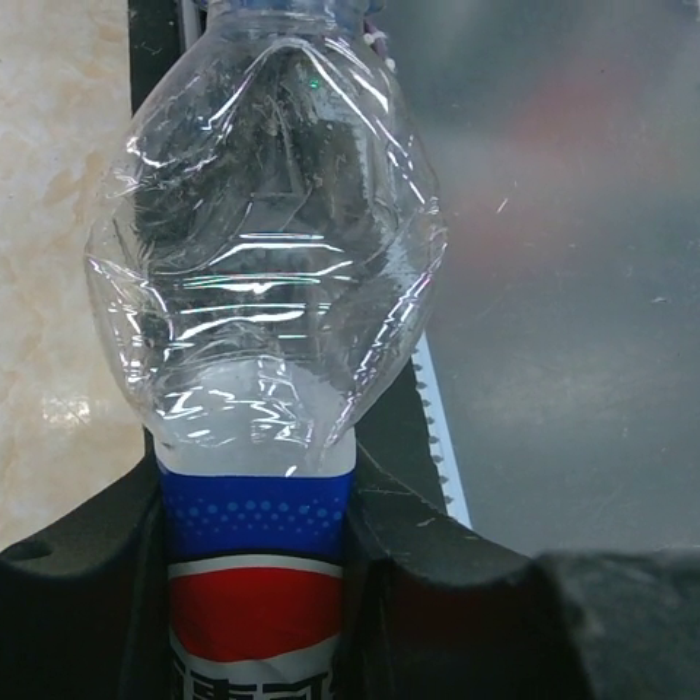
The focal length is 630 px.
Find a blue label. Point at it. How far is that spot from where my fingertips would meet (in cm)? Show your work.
Where the fingertips would meet: at (258, 432), depth ≈ 14.9 cm
Blue label: at (232, 514), depth ≈ 8.9 cm
Ahead = object depth - fingertip depth = 8.9 - 14.9 = -6.0 cm
Right of the fingertips ≈ -0.4 cm
Down from the fingertips ≈ 0.4 cm
Straight-line distance = √(ahead² + right² + down²) = √((-6.0)² + (-0.4)² + 0.4²) = 6.0 cm
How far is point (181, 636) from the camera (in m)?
0.095
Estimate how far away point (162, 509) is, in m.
0.094
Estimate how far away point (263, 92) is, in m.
0.094
